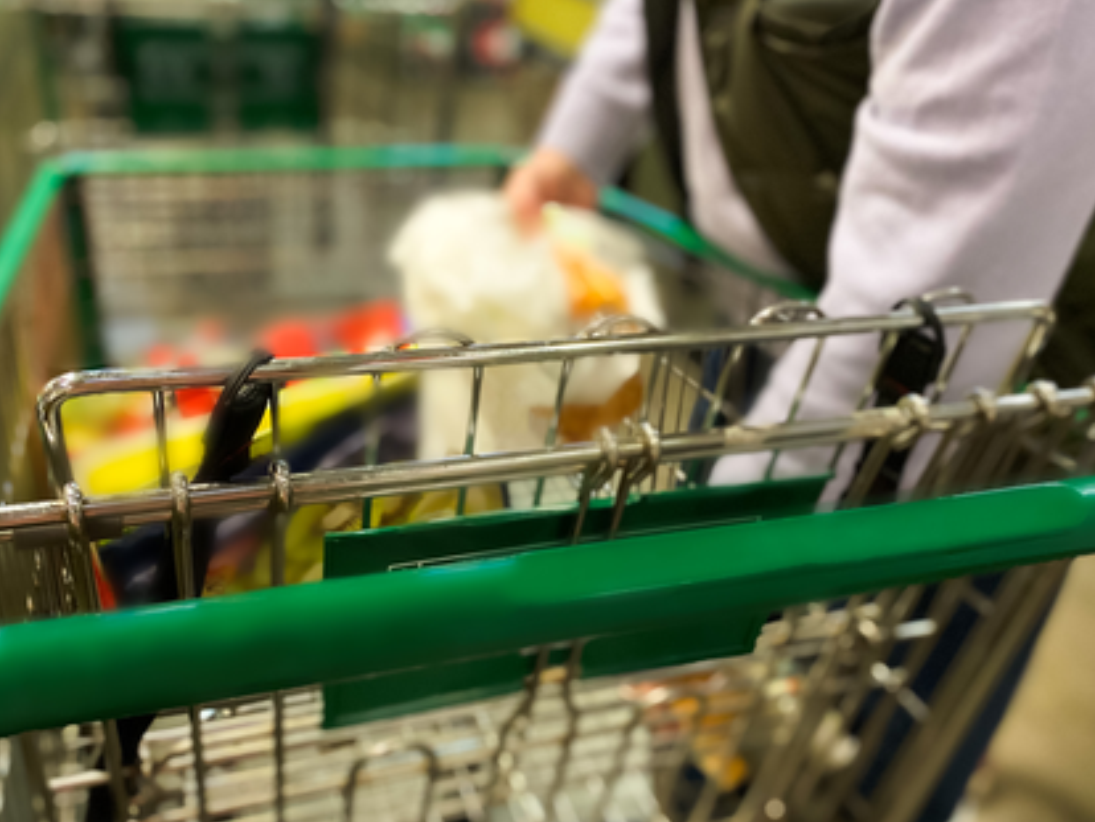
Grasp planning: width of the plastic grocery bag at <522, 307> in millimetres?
About 207mm.
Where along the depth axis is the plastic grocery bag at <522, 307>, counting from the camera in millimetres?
About 902mm.
